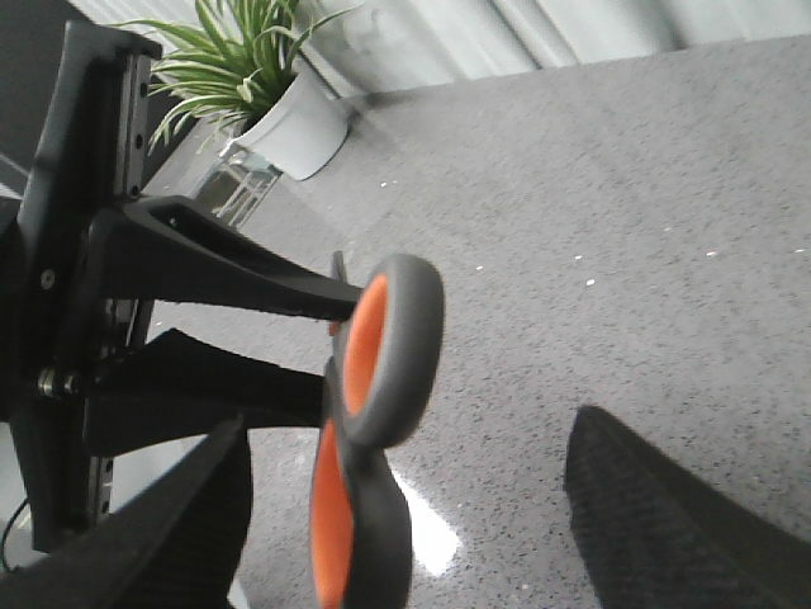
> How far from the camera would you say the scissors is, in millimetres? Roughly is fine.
114 millimeters.
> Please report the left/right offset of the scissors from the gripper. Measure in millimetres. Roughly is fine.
6 millimeters left.
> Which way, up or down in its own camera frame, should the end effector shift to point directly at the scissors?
Up.
